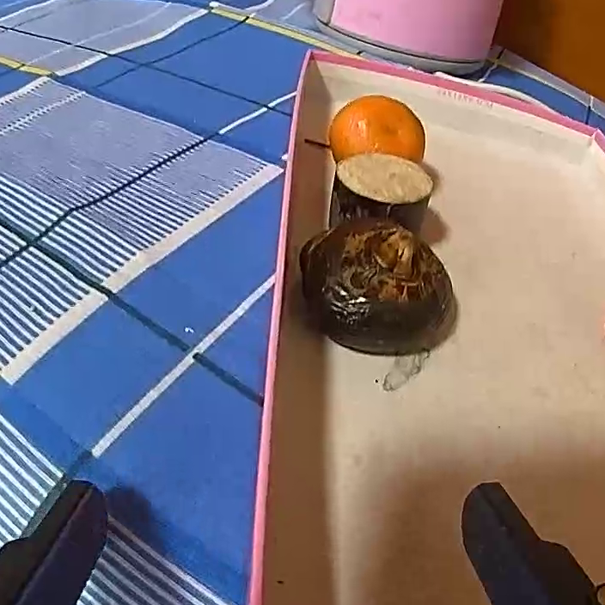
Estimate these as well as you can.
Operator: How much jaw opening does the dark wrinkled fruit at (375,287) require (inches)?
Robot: Roughly 1.8 inches
